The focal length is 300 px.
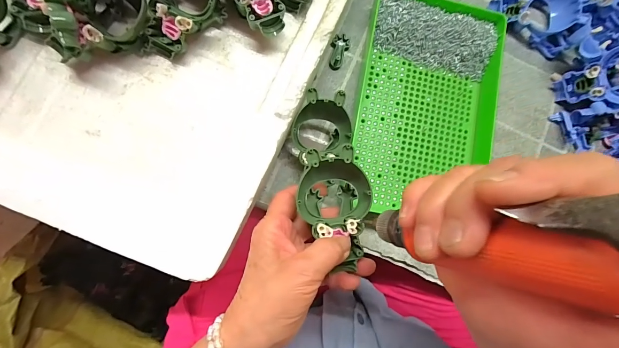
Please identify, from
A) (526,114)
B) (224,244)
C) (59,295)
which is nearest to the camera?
(224,244)

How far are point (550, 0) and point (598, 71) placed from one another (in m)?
0.108

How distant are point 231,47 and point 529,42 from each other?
14.25 inches

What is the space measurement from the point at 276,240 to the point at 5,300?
482 mm

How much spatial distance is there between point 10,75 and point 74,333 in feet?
1.480

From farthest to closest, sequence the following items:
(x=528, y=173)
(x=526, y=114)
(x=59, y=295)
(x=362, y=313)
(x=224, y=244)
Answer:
(x=59, y=295) > (x=526, y=114) > (x=362, y=313) > (x=224, y=244) > (x=528, y=173)

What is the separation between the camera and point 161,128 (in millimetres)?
280

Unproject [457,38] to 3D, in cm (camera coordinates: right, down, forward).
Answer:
(16.4, -15.0, 33.0)

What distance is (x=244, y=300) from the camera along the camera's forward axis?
0.207 metres

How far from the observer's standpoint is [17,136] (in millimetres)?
265

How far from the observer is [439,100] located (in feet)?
1.121

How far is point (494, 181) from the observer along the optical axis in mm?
111

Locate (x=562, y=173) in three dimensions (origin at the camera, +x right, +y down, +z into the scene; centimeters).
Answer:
(9.0, 0.0, 10.6)

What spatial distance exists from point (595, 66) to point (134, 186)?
496mm

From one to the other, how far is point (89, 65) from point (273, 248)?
0.248 metres

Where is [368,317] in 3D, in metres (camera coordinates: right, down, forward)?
(0.063, 0.153, 0.318)

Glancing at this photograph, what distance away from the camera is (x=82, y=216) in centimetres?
24.0

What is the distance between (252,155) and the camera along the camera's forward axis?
0.267m

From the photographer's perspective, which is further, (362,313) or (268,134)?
(362,313)

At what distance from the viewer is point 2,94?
0.889ft

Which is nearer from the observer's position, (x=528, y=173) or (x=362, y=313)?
(x=528, y=173)

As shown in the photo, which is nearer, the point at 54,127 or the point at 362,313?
the point at 54,127

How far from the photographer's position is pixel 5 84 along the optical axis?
0.894ft
